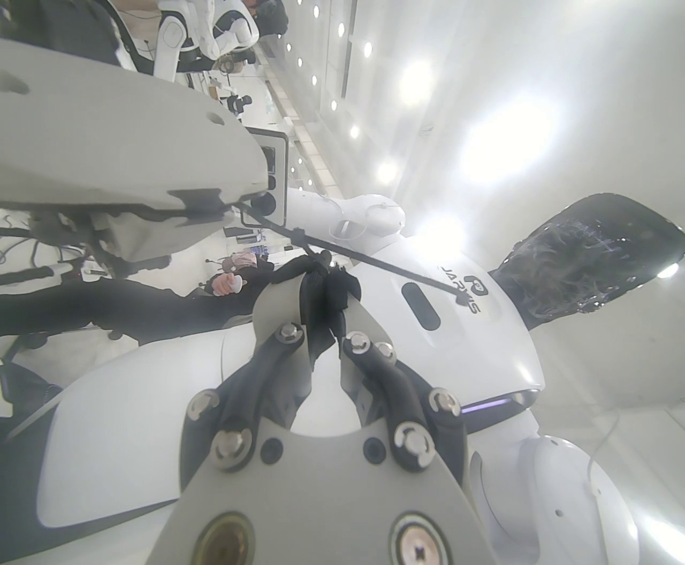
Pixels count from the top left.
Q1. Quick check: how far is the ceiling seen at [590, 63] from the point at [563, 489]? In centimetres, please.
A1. ~351.1 centimetres

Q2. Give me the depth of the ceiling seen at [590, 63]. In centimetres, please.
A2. Depth: 211.4 centimetres.

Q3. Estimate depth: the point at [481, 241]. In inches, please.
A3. Depth: 132.5 inches.

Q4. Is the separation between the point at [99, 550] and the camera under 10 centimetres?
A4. Nope.

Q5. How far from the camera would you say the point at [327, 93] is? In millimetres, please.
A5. It's about 5399 millimetres away.

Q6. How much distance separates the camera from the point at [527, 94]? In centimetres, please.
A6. Looks like 253.4 centimetres.

